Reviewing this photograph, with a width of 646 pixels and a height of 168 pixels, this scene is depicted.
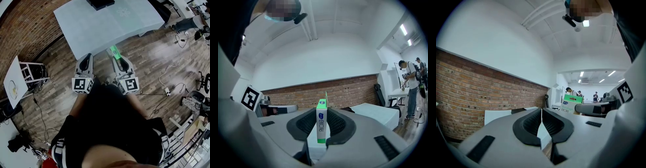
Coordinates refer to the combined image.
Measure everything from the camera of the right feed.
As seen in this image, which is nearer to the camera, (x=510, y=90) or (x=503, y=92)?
(x=503, y=92)

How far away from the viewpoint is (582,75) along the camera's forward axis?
3.21 metres

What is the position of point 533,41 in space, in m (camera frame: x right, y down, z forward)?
(-0.210, -1.195, 1.128)

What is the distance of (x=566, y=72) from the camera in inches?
75.65

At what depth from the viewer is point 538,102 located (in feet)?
4.92

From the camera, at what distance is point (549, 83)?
1.76 m

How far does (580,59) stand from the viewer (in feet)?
4.88

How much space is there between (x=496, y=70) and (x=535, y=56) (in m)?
0.97

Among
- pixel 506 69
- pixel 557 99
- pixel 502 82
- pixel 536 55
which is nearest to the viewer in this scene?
pixel 506 69

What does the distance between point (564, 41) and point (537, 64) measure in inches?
58.00

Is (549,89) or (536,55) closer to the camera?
(536,55)

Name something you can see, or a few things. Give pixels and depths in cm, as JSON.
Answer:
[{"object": "bandage box", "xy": [571, 102], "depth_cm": 15.0}]

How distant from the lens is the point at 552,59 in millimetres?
2104

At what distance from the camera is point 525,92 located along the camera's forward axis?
112.8 cm

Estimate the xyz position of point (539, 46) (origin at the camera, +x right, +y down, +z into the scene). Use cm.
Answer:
(-6.1, -117.9, 132.9)

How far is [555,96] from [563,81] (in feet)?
6.33

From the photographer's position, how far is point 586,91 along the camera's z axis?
492.0 centimetres

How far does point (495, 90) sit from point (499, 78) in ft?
0.72
